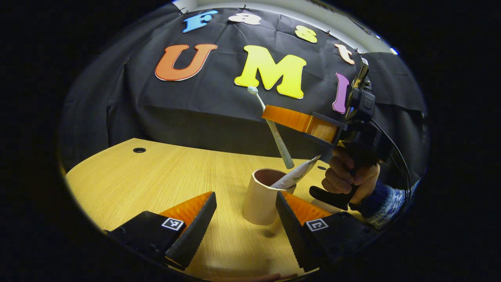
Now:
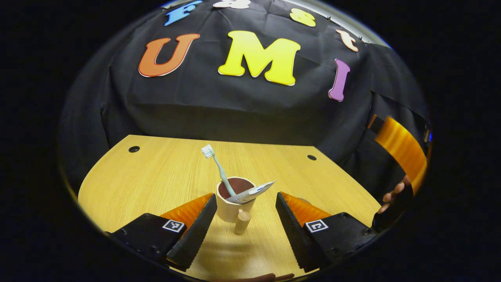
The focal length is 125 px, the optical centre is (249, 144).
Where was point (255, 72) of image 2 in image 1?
[268, 85]
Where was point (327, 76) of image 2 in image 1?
[330, 90]
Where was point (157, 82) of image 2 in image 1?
[173, 86]
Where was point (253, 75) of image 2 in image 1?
[267, 88]
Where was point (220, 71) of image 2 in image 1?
[236, 82]
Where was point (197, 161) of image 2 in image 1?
[211, 167]
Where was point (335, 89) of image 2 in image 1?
[338, 102]
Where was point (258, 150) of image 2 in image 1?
[271, 161]
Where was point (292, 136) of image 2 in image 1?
[301, 148]
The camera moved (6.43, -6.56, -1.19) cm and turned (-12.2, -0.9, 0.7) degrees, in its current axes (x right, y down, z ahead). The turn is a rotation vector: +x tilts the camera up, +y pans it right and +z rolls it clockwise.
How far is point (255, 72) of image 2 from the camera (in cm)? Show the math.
Match in image 1: (268, 85)
Lens distortion: too large to triangulate
Depth by eye ≈ 44.6 cm
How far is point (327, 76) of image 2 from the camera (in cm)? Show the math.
Match in image 1: (330, 90)
Lens distortion: too large to triangulate
Depth by eye ≈ 47.9 cm
